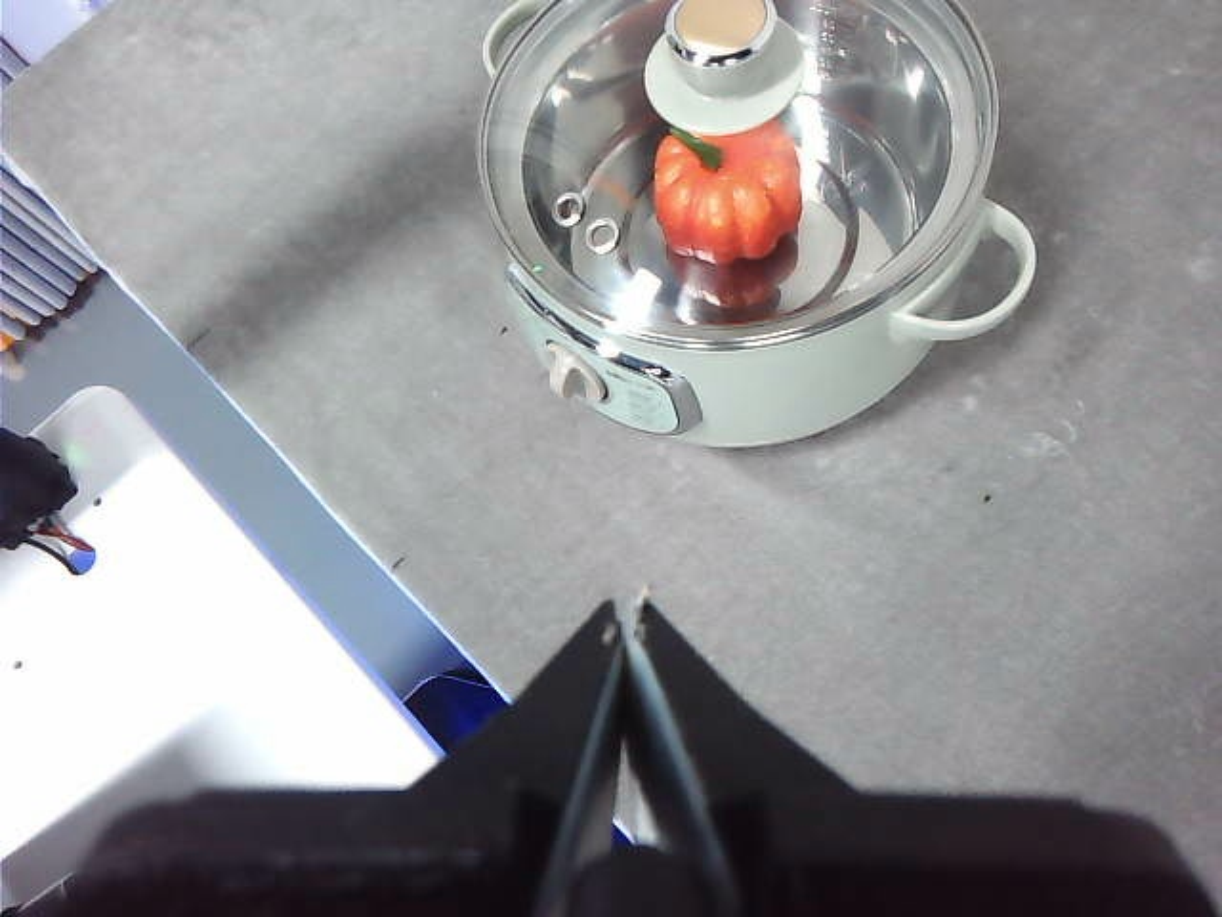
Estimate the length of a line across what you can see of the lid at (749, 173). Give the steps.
Actual size ≈ 23.4 cm
Opposite edges: (482, 173), (986, 173)
Size in pixels = 986 - 482 = 504 px
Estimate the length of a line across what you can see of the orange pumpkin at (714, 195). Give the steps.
Actual size ≈ 7.3 cm
Opposite edges: (655, 201), (799, 187)
Size in pixels = √((799 - 655)² + (201 - 187)²) = 145 px
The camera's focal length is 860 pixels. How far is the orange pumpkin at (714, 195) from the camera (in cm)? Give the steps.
Depth = focal length × actual size / size in pixels = 860 × 7.3 / 145 = 43.3 cm
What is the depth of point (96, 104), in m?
0.673
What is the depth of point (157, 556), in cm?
55.8
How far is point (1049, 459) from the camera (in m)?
0.463
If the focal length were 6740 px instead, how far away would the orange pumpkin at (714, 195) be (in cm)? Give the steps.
Depth = focal length × actual size / size in pixels = 6740 × 7.3 / 145 = 339.3 cm
